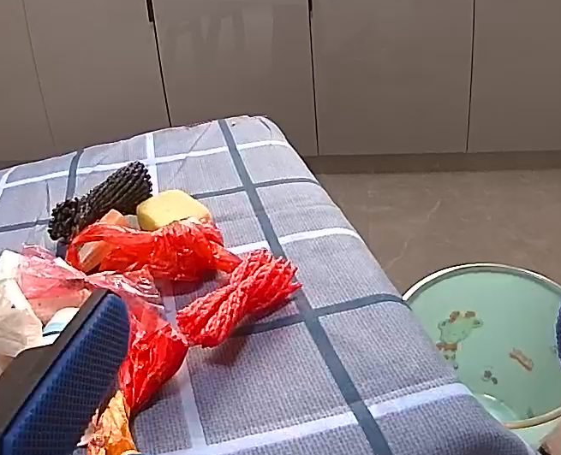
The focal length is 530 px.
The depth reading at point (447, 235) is 1.26 m.
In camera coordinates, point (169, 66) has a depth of 1.40 m.
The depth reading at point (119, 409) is 0.32 m.
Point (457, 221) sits 1.31 m from the camera.
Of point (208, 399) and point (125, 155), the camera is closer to point (208, 399).
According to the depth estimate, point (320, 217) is 0.53 m from the camera.
